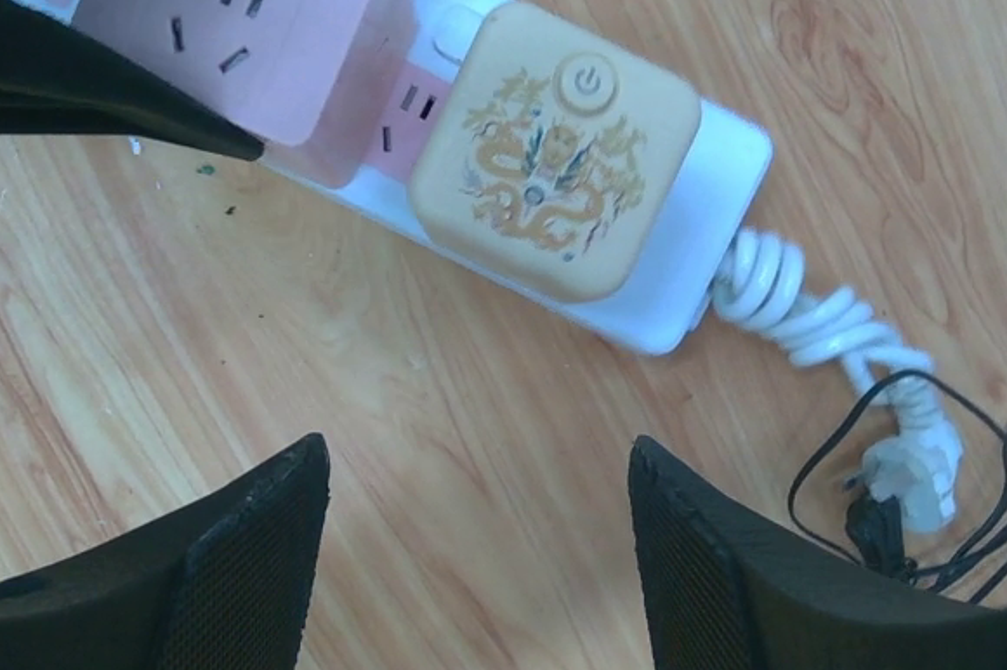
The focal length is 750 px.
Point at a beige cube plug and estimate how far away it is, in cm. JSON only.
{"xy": [566, 124], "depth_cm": 17.0}
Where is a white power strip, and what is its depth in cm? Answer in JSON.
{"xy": [645, 318], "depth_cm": 23.6}
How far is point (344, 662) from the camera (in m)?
0.264
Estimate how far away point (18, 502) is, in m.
0.257
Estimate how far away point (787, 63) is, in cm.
26.2
